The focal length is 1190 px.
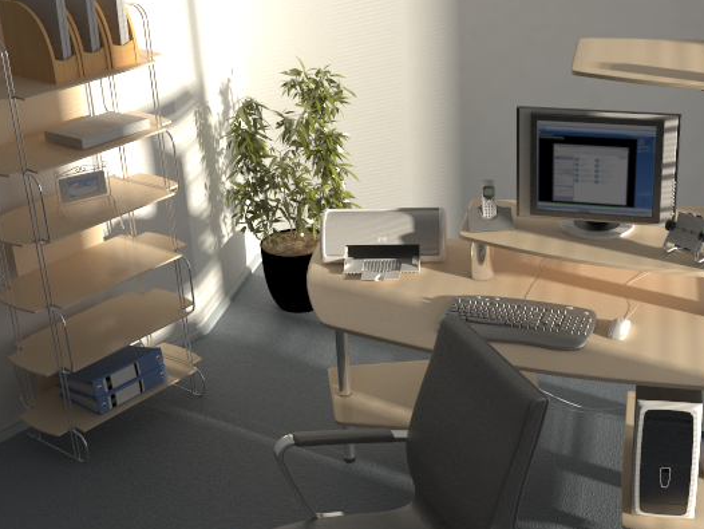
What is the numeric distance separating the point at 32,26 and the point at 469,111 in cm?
218

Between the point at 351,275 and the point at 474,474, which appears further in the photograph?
the point at 351,275

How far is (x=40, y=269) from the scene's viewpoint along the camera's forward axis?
4148mm

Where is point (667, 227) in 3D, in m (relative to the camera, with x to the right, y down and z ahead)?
(0.99, -0.12, 3.66)

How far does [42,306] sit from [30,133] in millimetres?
632

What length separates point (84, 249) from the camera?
4.66 meters

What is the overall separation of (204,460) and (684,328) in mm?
1847

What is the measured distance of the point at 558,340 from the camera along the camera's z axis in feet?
11.5

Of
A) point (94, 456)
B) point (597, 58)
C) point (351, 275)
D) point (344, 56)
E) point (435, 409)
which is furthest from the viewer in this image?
point (344, 56)

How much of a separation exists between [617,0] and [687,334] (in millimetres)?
2092

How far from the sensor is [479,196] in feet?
18.5

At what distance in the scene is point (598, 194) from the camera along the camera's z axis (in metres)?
3.79

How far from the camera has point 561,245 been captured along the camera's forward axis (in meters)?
3.79

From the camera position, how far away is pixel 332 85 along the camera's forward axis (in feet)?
18.3

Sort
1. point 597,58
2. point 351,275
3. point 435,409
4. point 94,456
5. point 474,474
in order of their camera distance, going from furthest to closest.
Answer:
point 94,456, point 351,275, point 597,58, point 435,409, point 474,474

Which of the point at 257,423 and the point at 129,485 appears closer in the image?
the point at 129,485

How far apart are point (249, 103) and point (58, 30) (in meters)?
1.15

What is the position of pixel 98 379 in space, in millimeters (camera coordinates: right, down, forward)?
(-928, 424, 4451)

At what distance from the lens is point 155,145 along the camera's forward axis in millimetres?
4901

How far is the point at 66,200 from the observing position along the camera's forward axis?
4307 millimetres

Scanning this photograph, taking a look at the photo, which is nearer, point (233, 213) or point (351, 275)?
point (351, 275)

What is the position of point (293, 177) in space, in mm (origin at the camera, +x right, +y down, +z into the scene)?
(-250, -378, 5203)

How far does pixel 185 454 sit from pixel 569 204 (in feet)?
5.62
